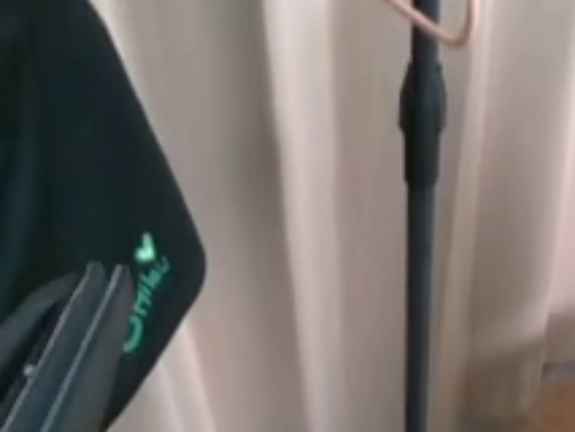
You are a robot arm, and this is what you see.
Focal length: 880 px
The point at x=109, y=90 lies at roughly 0.677 m from the camera.
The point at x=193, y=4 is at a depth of 0.768 m.
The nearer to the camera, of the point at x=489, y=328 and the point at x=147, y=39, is the point at x=147, y=39.
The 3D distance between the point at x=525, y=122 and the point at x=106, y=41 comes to 0.563 m.
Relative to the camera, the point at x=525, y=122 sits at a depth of 1.054 m.
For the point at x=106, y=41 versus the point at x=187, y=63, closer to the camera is the point at x=106, y=41.
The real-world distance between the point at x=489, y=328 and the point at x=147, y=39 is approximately 0.700 m.
